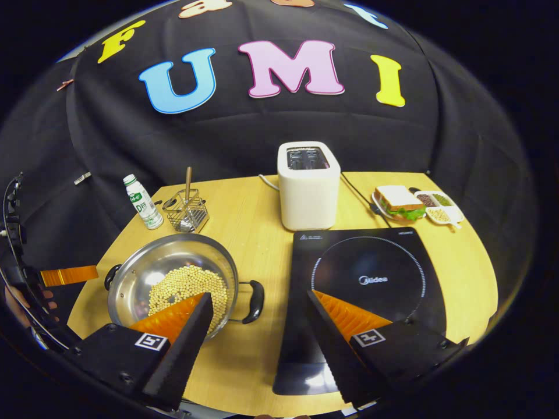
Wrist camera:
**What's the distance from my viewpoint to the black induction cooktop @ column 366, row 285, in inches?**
The black induction cooktop @ column 366, row 285 sits about 10.2 inches away.

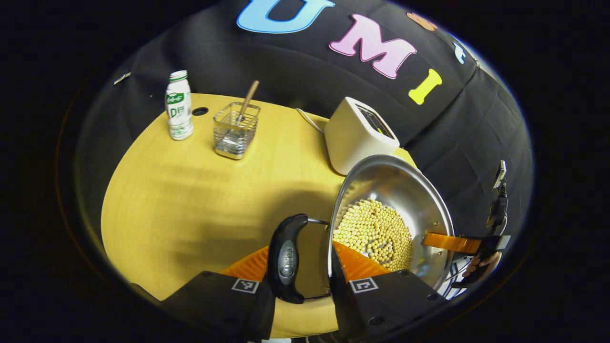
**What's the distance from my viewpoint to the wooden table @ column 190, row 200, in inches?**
The wooden table @ column 190, row 200 sits about 8.5 inches away.

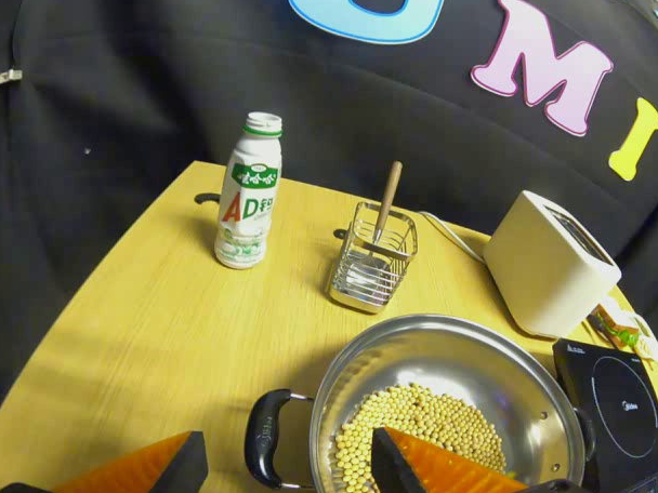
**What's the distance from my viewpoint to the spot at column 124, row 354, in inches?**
The spot at column 124, row 354 sits about 9.9 inches away.

